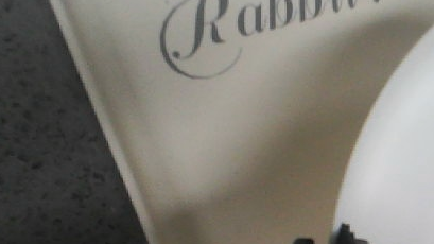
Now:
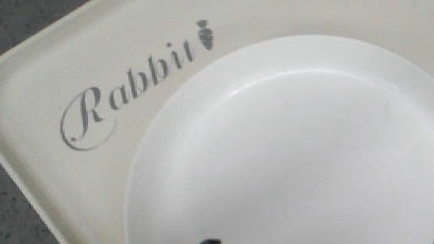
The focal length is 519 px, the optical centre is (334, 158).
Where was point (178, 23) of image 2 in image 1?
out of view
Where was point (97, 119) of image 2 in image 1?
[215, 38]
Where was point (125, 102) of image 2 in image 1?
[259, 30]
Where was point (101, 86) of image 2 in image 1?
out of view
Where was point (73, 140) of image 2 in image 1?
[176, 56]
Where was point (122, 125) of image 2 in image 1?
[249, 61]
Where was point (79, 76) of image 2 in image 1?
out of view
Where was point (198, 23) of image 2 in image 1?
out of view
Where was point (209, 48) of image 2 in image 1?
out of view
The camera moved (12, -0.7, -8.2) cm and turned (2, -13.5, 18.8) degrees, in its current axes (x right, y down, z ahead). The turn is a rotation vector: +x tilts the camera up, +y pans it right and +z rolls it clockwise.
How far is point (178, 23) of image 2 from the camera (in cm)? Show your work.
Match in image 1: out of view, so can't triangulate
Depth: about 30.5 cm
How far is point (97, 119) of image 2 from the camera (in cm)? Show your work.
Match in image 1: (215, 38)
Lens distortion: small
With the camera's turn undone = (215, 38) rotated by (-2, 13.5, -18.8) degrees = (310, 84)
Shift in x = 310 - 97 = 213 px
Pixels from centre = 310 - 334 = -24 px
Depth = (focal length * move right - pixels from centre * move ahead) / shift = (519 * 12 - (-24) * (-8.2)) / 213 = (6228 - 196.8) / 213 = 6031.2 / 213 = 28.3 cm
